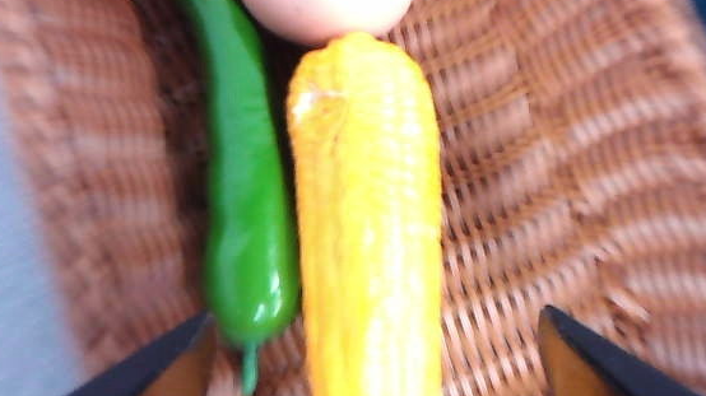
The gap between the jaw tips and the corn located at [362, 124] is about 2.9 inches.
Measured from the fingertips, the green pepper located at [251, 248] is 2.9 inches away.
